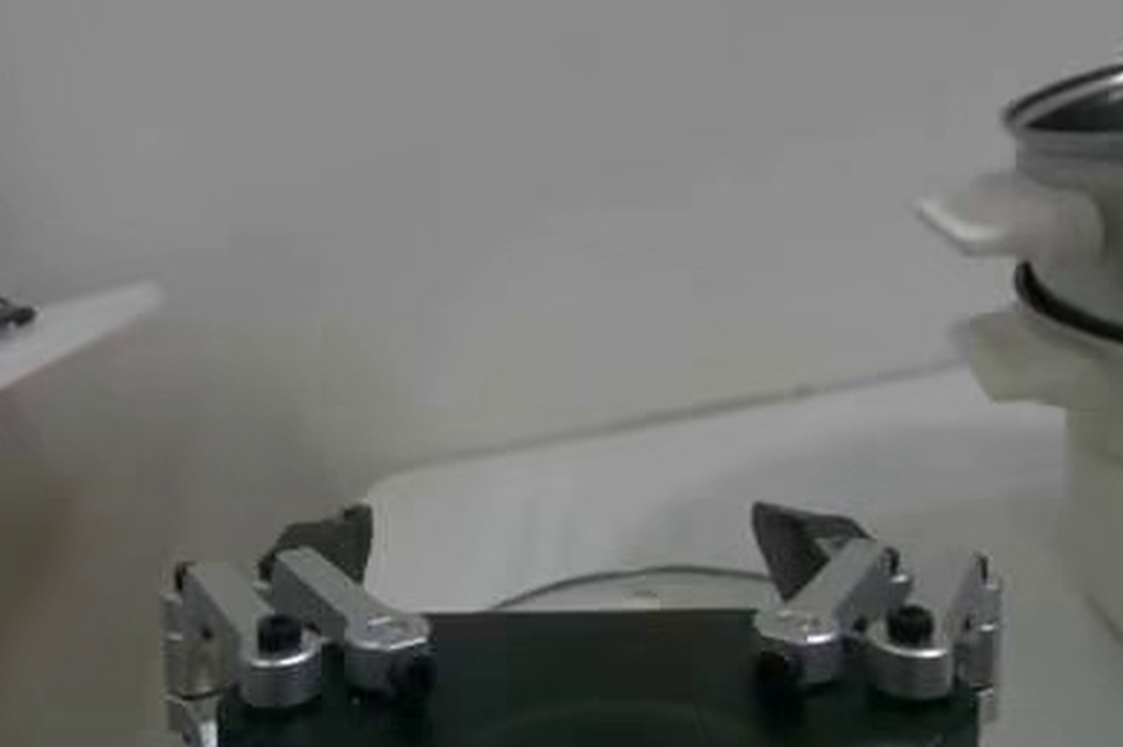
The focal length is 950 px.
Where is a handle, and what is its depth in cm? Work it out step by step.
Pixel: (1005, 218)
Edges: (921, 215), (1098, 215)
Span in the image = 1098 - 921 = 177 px
Real span ≈ 6.8 cm
Depth = focal length × real span / span in the image = 950 × 6.8 / 177 = 36.5 cm
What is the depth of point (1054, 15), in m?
0.644
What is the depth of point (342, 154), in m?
0.741
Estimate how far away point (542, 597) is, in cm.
53.7
